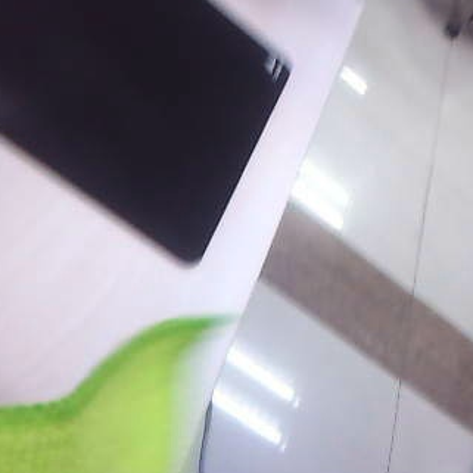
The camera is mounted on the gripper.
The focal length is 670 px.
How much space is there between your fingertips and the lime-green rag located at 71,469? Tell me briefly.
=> approx 30.8 cm
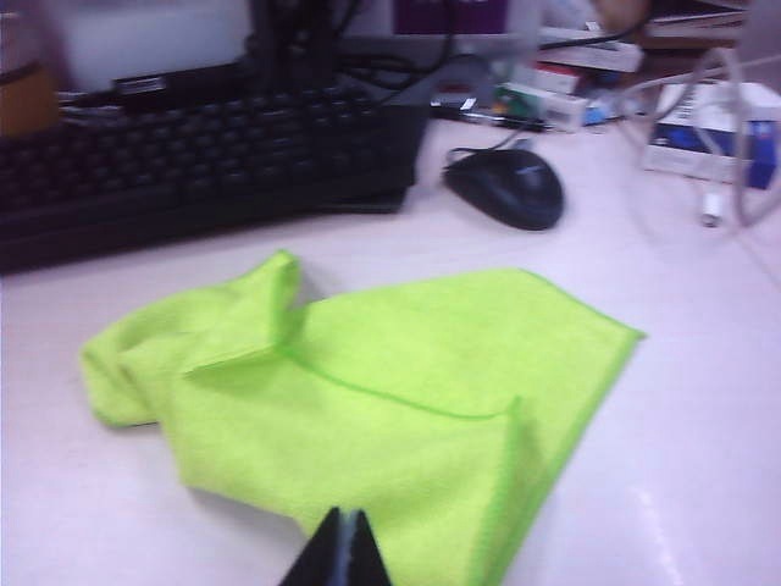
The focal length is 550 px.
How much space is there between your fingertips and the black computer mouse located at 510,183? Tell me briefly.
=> approx 32.9 cm
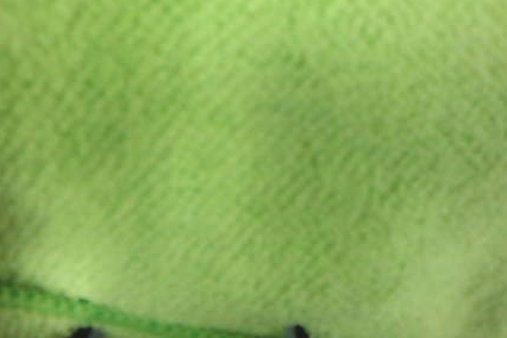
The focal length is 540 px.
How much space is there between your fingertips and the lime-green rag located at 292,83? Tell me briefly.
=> approx 4.6 cm
